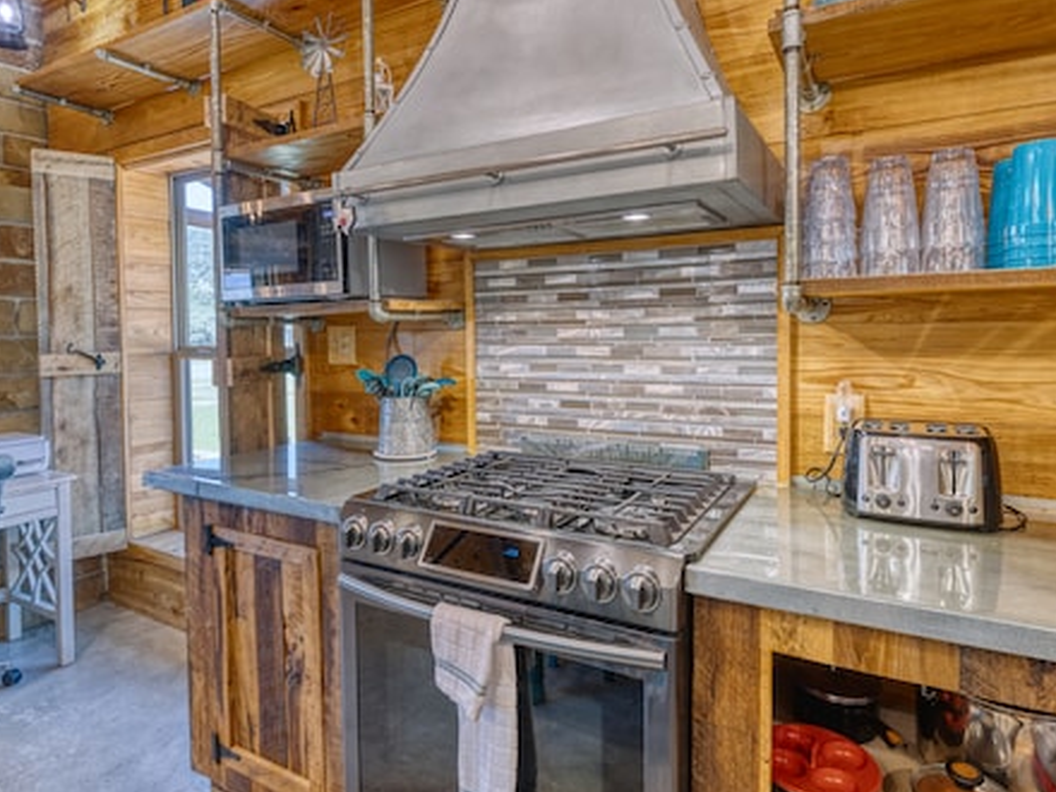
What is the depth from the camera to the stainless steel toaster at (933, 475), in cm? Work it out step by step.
Edges: (843, 472), (1001, 479)
Physical size parallel to the image plane ≈ 30.0 cm
Size in pixels = √((1001 - 843)² + (479 - 472)²) = 158 px
Focal length ≈ 670 px
Depth = focal length · physical size / size in pixels = 670 · 30.0 / 158 = 127.2 cm
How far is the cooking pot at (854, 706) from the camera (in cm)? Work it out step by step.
Edges: (793, 700), (901, 736)
Physical size parallel to the image plane ≈ 21.8 cm
Size in pixels = √((901 - 793)² + (736 - 700)²) = 114 px
Depth = focal length · physical size / size in pixels = 670 · 21.8 / 114 = 128.1 cm
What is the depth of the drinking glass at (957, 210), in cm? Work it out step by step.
Edges: (953, 147), (953, 272)
Physical size parallel to the image plane ≈ 23.8 cm
Size in pixels = 272 - 147 = 125 px
Depth = focal length · physical size / size in pixels = 670 · 23.8 / 125 = 127.6 cm
